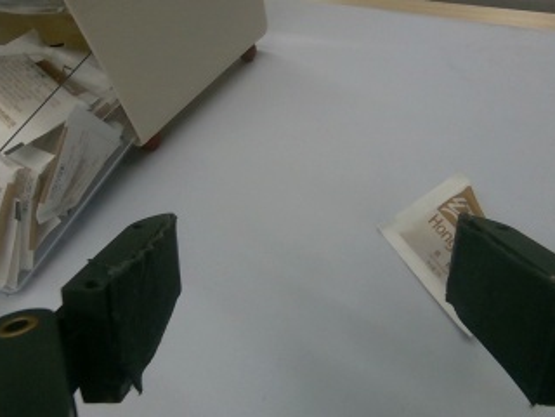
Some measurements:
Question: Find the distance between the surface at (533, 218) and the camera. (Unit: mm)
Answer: 192 mm

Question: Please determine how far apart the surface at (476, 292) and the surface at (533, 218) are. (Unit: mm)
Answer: 138 mm

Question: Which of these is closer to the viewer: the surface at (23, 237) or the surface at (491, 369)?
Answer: the surface at (491, 369)

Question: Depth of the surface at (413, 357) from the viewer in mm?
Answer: 160 mm

